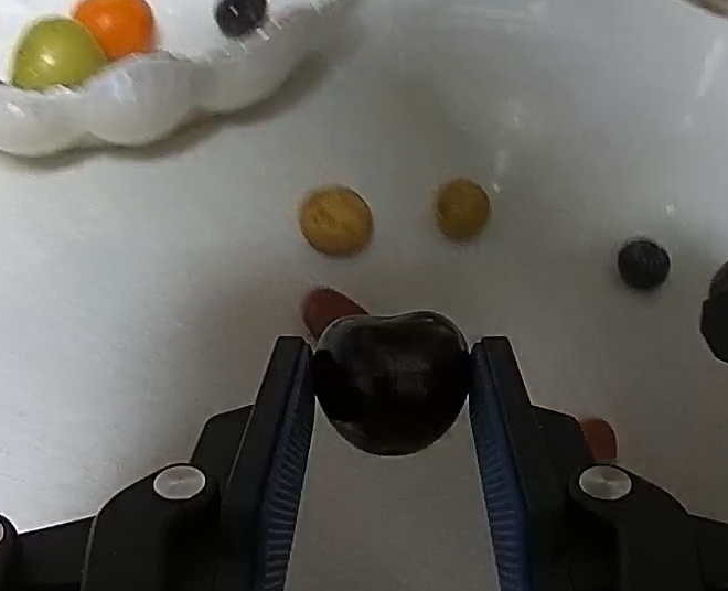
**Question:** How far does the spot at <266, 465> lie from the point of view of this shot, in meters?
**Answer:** Depth: 0.086m.

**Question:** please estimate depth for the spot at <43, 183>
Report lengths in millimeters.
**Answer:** Somewhere near 272mm.

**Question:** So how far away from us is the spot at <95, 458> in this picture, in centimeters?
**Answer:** Roughly 19.7cm from the viewpoint.

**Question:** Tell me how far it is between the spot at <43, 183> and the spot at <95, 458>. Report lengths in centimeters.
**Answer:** Estimated: 13.6cm.

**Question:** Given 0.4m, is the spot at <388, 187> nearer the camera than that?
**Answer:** Yes.

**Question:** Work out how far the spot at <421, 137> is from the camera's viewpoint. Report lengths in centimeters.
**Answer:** It's 30.5cm away.

